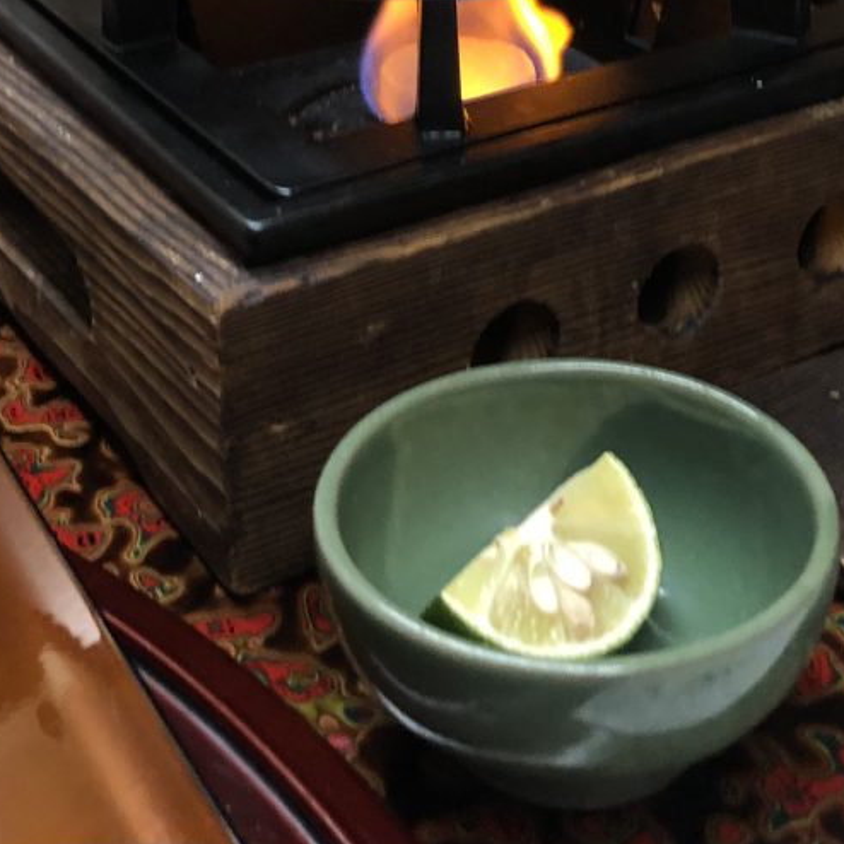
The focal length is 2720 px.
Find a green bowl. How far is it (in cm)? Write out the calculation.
Position in the image: (492, 482)
Edge pixels: (318, 530), (822, 603)
Apparent size = √((822 - 318)² + (603 - 530)²) = 509 px
Physical size ≈ 7.7 cm
Distance = focal length × physical size / apparent size = 2720 × 7.7 / 509 = 41.1 cm
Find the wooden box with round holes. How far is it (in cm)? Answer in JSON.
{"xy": [445, 279], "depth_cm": 44.5}
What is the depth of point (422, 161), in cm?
44.7
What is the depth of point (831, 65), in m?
0.48
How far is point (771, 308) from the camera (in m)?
0.49
